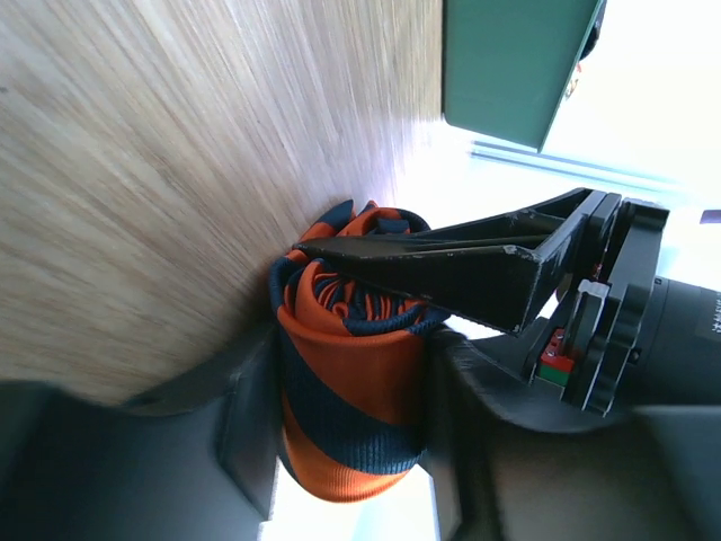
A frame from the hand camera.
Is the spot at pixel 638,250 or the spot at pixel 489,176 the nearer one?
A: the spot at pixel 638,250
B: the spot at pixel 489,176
A
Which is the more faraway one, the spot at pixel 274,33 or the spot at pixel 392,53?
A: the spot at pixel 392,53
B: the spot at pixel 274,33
A
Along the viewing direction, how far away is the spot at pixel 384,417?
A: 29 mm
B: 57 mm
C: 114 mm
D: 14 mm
C
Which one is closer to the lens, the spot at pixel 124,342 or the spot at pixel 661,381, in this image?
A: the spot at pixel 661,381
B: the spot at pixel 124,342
B
